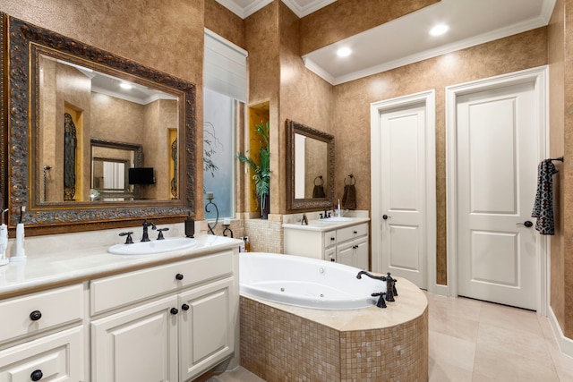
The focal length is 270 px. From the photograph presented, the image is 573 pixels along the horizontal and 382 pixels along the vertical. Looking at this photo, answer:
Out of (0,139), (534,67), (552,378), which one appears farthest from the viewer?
(534,67)

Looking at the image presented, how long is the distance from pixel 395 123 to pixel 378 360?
2.90 m

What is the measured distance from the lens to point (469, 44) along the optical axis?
2961mm

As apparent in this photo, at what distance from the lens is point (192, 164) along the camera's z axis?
2250 millimetres

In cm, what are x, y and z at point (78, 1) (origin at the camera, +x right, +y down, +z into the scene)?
(-128, -116, 168)

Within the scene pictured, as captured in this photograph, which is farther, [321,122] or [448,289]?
[321,122]

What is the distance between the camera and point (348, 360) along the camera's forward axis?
1.42 metres

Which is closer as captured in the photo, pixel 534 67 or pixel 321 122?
pixel 534 67

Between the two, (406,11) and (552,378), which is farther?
(406,11)

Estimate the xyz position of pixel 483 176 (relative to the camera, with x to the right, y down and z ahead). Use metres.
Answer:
(2.14, -0.16, 2.98)

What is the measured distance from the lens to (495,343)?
2178mm

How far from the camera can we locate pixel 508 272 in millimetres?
2857

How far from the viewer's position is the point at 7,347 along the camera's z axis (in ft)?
3.30

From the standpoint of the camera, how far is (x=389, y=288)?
177cm

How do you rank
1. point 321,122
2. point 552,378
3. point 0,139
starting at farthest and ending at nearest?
point 321,122 > point 552,378 > point 0,139

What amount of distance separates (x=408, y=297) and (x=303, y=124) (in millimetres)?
2246

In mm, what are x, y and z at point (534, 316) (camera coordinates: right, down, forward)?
(2393, 1207, 2633)

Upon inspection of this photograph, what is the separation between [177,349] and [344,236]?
206 centimetres

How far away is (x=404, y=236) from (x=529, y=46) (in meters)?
2.31

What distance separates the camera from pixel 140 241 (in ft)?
6.12

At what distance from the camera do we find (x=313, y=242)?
2812 millimetres

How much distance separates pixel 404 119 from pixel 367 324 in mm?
2780

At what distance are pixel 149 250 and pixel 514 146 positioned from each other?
3.51m
